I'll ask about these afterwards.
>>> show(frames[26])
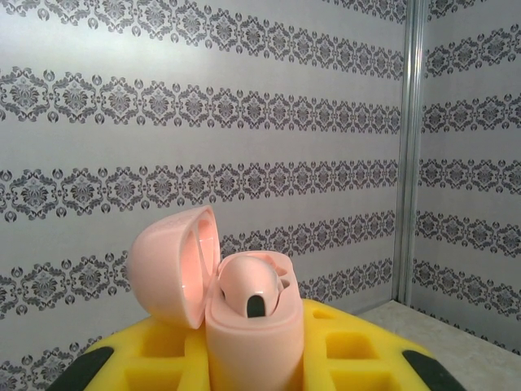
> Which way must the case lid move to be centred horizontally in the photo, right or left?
Right.
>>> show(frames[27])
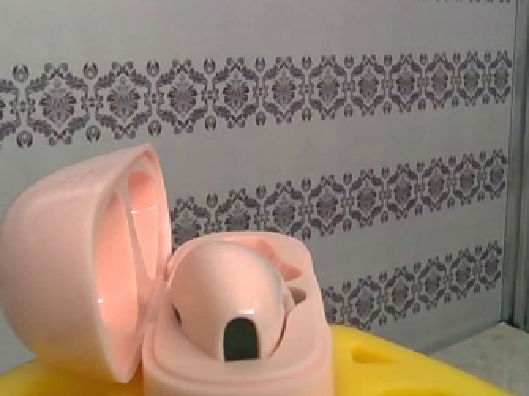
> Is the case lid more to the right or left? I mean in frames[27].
Left.
